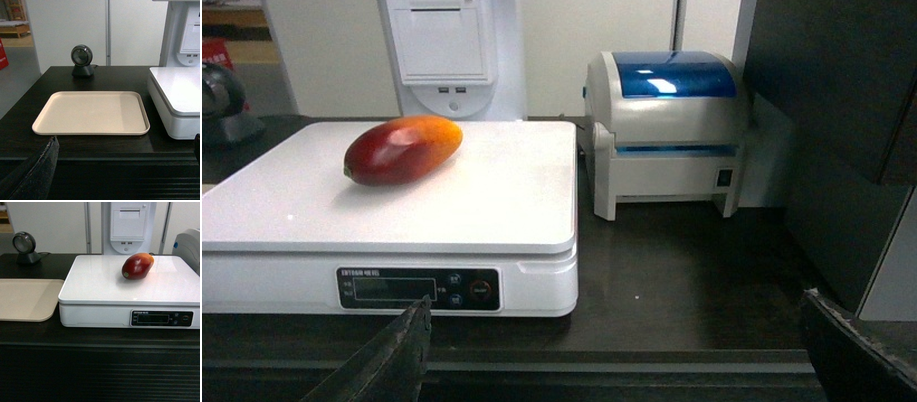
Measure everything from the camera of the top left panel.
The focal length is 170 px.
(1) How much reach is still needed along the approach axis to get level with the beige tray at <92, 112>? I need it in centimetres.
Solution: 34.0 cm
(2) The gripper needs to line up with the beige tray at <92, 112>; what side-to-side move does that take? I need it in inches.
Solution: 2.4 in left
